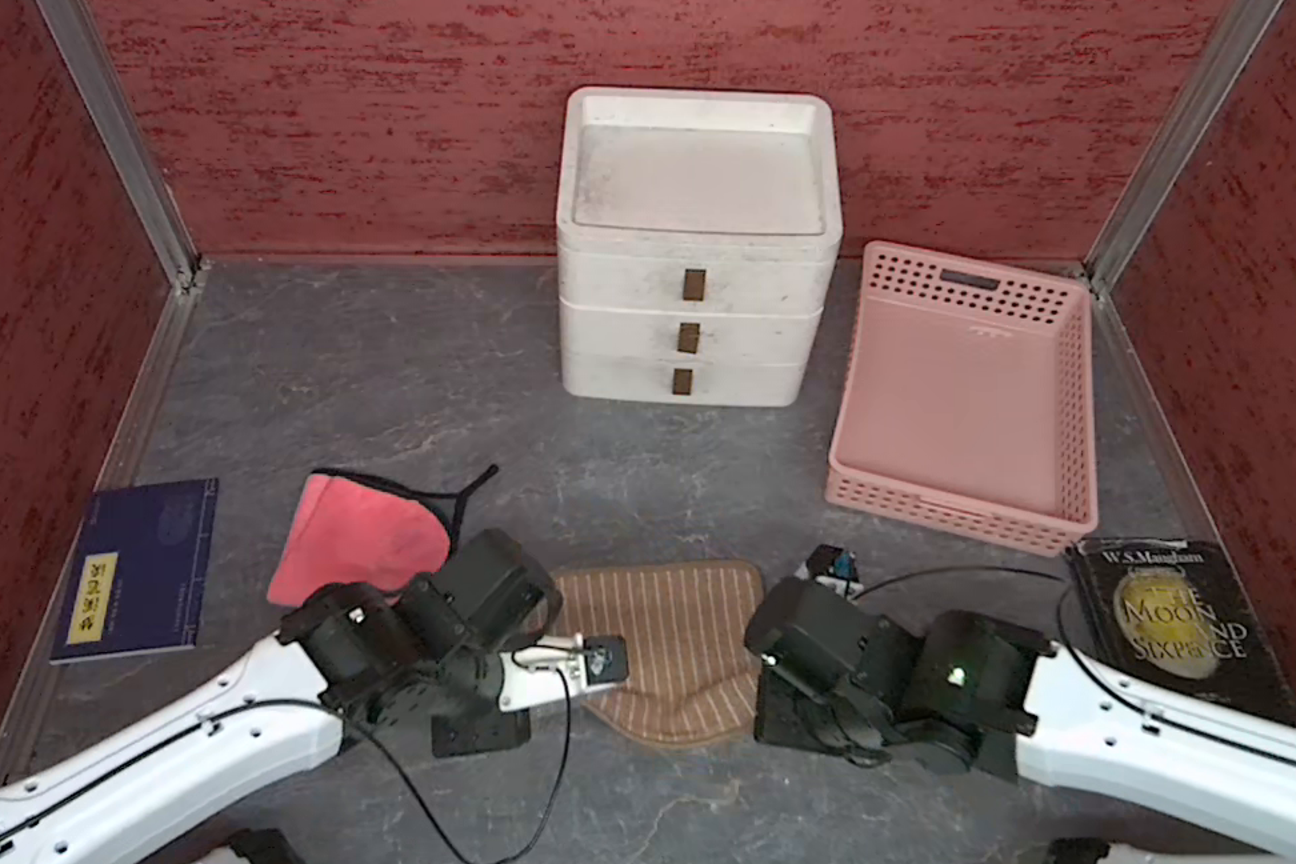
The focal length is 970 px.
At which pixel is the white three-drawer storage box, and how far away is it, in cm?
(699, 231), 91.5 cm
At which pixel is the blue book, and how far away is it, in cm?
(138, 583), 94.3 cm
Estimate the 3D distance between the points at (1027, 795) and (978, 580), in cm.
20.2
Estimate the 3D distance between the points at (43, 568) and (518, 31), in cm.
73.5
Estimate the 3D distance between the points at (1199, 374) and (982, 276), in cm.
25.8
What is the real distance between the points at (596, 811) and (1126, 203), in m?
0.94
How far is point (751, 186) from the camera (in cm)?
97.3
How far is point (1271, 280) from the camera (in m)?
0.98
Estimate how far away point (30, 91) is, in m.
0.95
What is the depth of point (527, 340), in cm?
115.9
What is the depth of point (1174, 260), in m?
1.14
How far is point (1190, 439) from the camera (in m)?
1.11
